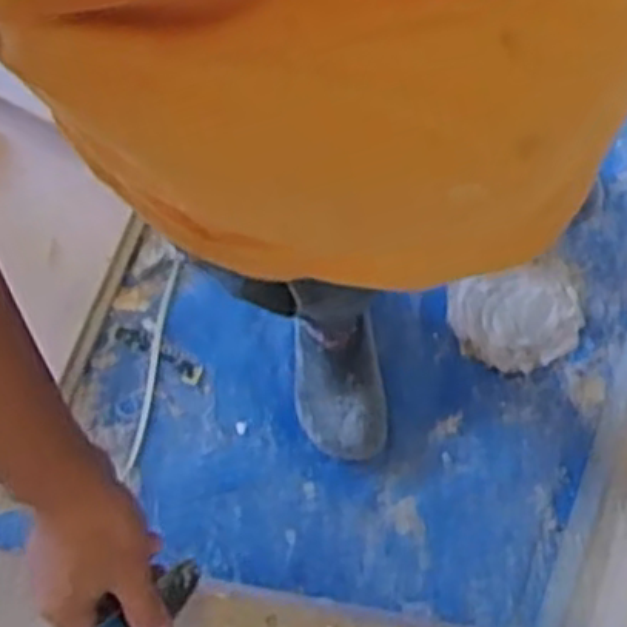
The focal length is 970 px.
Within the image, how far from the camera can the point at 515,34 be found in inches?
11.19

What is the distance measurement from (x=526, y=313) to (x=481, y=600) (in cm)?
38.8

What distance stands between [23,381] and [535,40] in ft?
1.114

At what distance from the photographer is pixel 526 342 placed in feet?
4.384

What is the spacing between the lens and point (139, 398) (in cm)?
138.4

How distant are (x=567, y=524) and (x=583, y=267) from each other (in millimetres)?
357

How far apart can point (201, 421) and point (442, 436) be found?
0.338m

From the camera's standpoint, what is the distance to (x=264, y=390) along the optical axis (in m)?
1.363

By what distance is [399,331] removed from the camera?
1.371 m

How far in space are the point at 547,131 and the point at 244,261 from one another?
0.723ft

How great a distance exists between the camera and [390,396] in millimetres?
1363

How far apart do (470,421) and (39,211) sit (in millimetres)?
660

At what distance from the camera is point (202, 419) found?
1.374 meters

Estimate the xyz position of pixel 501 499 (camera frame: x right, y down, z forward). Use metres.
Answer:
(0.256, 0.250, 1.313)

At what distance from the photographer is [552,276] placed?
1.352 meters

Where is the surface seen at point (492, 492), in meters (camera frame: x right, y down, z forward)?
(0.244, 0.241, 1.319)

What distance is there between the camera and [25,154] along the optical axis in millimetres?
1342

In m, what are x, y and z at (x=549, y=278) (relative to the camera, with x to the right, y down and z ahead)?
(0.334, -0.051, 1.353)
